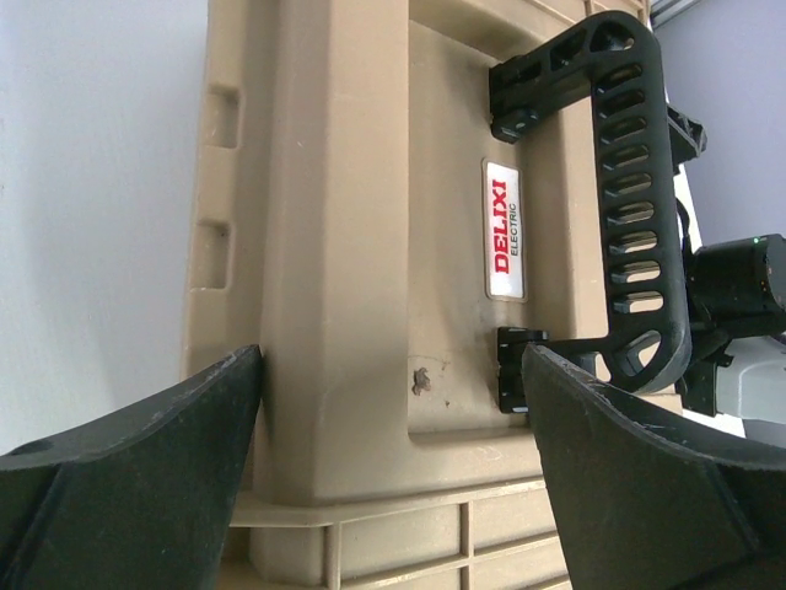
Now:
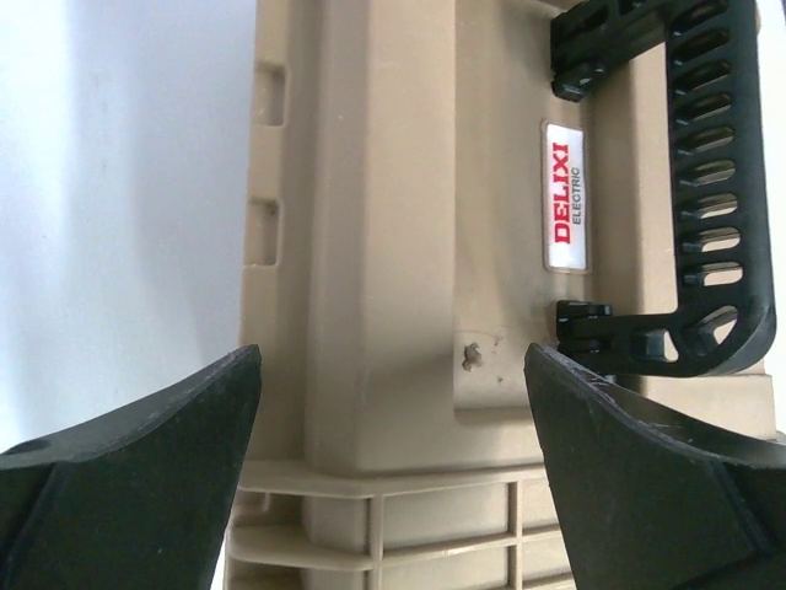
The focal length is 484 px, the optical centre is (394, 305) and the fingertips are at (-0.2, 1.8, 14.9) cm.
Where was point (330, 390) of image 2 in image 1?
[284, 416]
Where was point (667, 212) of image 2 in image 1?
[596, 246]
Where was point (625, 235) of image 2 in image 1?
[558, 267]
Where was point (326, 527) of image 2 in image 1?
[279, 560]
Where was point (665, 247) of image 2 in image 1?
[593, 278]
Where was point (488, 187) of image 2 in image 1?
[433, 219]
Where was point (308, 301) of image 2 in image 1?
[260, 325]
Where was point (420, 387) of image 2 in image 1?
[377, 409]
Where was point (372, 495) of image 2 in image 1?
[330, 523]
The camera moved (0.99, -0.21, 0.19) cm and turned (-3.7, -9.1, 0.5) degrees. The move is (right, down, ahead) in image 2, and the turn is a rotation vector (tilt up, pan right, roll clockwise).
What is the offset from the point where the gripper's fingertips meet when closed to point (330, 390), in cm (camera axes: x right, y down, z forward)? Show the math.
Match in image 1: (284, 416)
Lens distortion: small
Without the rotation = (284, 416) rotated by (3.7, 9.1, -0.5) degrees = (364, 382)
Shift in x = 364 - 330 = 34 px
Pixels from centre = 364 - 394 = -30 px
Depth = (focal length * move right - pixels from centre * move ahead) / shift = (484 * 0.99 - (-30) * 0.19) / 34 = (479.16 - (-5.7)) / 34 = 484.86 / 34 = 14.3 cm
Right of the camera = (x - centre x) * depth / focal length = (330 - 394) * 14.3 / 484 = -1.9 cm
Down from the camera = (y - centre y) * depth / focal length = (390 - 305) * 14.3 / 484 = 2.5 cm
From the fingertips = (right, down, depth) - fingertips = (-1.9, 2.5, 14.3) - (-0.2, 1.8, 14.9) = (-1.7, 0.7, -0.6) cm
Is that point where the fingertips would close? yes
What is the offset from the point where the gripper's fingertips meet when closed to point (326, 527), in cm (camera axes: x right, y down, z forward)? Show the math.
Match in image 1: (279, 560)
Lens distortion: small
Without the rotation = (279, 560) rotated by (3.7, 9.1, -0.5) degrees = (362, 516)
Shift in x = 362 - 326 = 36 px
Pixels from centre = 362 - 394 = -32 px
Depth = (focal length * move right - pixels from centre * move ahead) / shift = (484 * 0.99 - (-32) * 0.19) / 36 = (479.16 - (-6.08)) / 36 = 485.24 / 36 = 13.5 cm
Right of the camera = (x - centre x) * depth / focal length = (326 - 394) * 13.5 / 484 = -1.9 cm
Down from the camera = (y - centre y) * depth / focal length = (527 - 305) * 13.5 / 484 = 6.2 cm
From the fingertips = (right, down, depth) - fingertips = (-1.9, 6.2, 13.5) - (-0.2, 1.8, 14.9) = (-1.7, 4.4, -1.4) cm
Is that point where the fingertips would close? maybe
